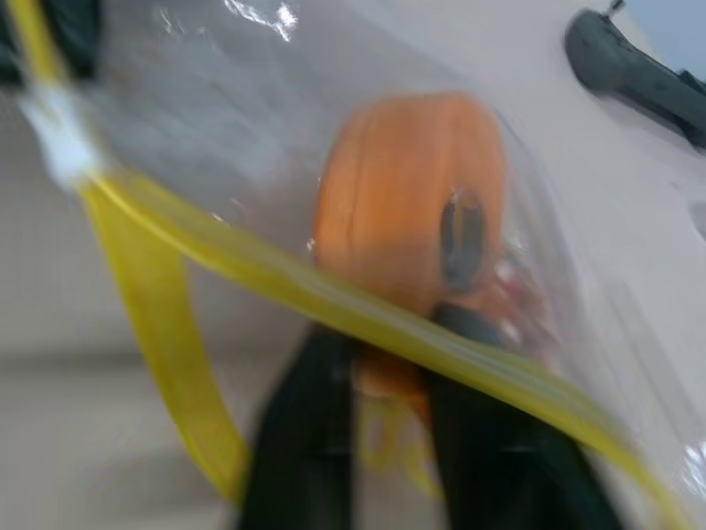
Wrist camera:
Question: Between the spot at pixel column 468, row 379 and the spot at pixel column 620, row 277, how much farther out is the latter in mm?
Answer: 187 mm

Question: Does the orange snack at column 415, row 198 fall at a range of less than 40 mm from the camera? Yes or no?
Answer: no

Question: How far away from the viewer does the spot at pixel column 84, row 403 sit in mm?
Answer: 100 mm

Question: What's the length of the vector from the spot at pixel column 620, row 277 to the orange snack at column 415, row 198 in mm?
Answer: 224 mm

